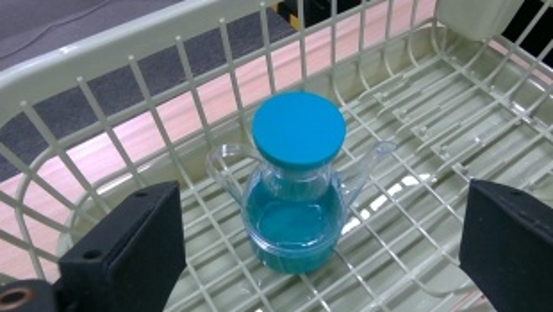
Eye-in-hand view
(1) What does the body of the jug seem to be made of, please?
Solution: It seems to be made of clear plastic or glass.
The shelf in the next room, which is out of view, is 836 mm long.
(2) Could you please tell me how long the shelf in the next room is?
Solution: The shelf in the next room is 836 mm long.
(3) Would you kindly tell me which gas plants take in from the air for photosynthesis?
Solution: Carbon dioxide
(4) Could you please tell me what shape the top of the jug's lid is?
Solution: Round and flat
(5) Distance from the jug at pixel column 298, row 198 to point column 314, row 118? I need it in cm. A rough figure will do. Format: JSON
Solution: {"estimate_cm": 4}
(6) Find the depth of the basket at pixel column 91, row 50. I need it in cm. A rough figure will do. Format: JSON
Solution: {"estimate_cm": 22}
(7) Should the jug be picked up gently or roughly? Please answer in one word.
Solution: Gently
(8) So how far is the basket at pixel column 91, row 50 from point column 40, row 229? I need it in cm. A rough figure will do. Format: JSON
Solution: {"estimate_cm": 18}
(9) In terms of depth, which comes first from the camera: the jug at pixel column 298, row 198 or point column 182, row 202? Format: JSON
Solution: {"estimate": "jug at pixel column 298, row 198"}
